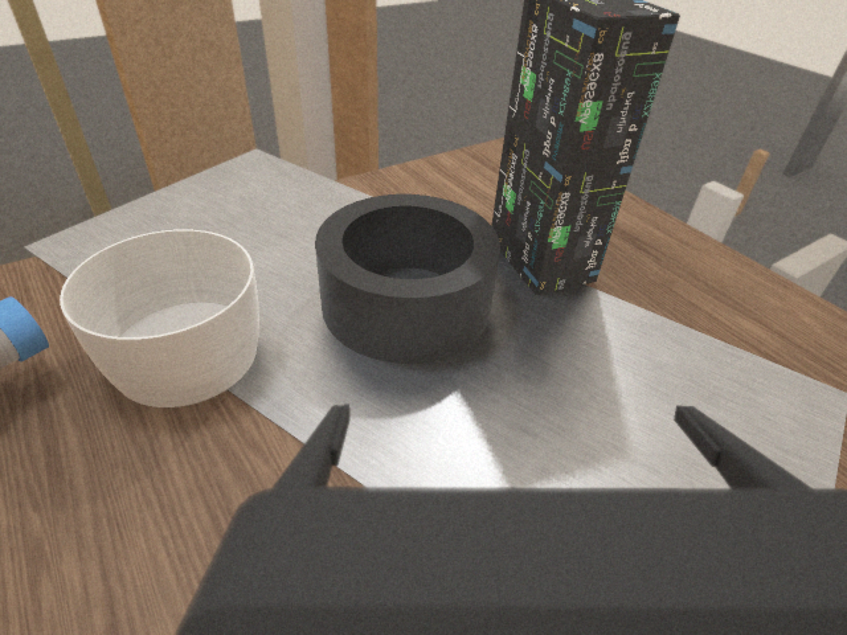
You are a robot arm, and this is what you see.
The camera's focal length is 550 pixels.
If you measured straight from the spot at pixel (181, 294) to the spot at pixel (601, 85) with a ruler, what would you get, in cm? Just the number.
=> 26
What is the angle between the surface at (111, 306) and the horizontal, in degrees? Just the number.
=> 83
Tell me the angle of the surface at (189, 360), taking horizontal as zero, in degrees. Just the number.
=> 86
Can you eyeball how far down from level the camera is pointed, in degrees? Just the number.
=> 41
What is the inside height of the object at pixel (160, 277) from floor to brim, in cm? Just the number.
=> 5
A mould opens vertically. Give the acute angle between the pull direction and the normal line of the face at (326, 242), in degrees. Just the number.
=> 0
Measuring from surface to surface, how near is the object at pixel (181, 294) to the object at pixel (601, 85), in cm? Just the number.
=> 17
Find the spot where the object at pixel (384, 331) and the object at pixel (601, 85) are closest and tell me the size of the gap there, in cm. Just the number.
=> 3
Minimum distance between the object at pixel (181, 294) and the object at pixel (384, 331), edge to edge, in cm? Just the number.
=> 3
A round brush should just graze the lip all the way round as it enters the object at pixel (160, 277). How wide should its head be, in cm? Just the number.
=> 9
